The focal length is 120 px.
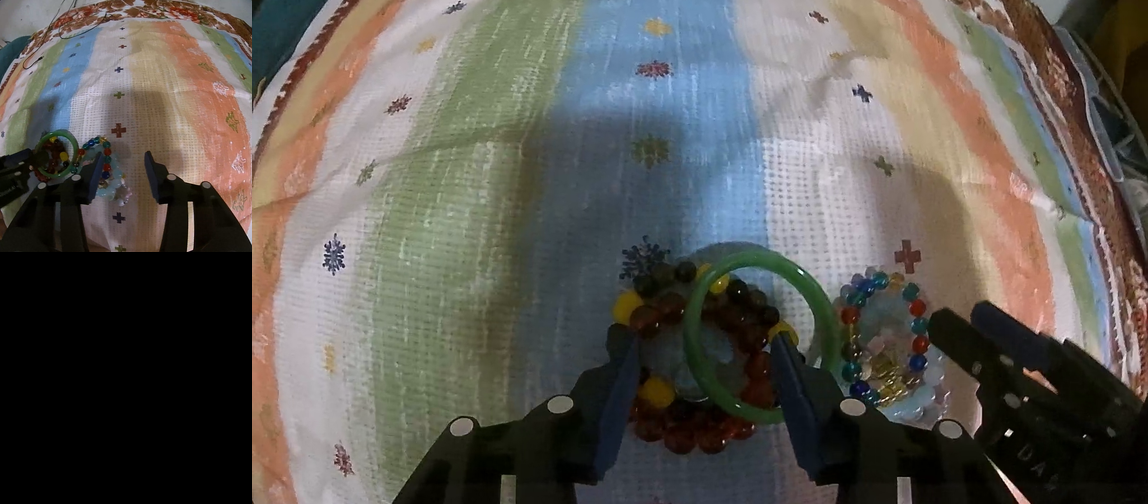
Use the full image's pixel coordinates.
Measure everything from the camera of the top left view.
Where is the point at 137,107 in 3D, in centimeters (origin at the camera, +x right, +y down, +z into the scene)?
(1.6, -2.6, 16.7)

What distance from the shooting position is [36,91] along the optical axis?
0.764 feet

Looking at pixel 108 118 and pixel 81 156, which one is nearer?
pixel 81 156

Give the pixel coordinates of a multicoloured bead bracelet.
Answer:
(106, 151)

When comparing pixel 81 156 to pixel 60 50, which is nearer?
pixel 81 156

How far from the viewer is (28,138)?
0.182m

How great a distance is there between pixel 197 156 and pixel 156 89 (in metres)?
0.115

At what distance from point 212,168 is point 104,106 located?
0.181 m

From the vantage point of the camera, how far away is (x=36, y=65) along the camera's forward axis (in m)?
0.296

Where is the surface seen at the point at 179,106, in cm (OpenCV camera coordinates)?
(7.7, -2.9, 16.0)

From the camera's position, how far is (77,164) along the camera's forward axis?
0.454ft

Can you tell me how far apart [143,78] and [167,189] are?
16.9 cm

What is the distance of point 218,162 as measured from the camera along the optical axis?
123 millimetres

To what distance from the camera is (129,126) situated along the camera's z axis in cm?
15.8

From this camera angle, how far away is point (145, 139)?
0.148m

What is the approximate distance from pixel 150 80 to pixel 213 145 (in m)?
0.142

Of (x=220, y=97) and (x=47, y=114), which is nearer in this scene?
(x=220, y=97)

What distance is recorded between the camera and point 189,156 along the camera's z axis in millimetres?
132

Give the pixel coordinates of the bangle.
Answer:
(76, 147)
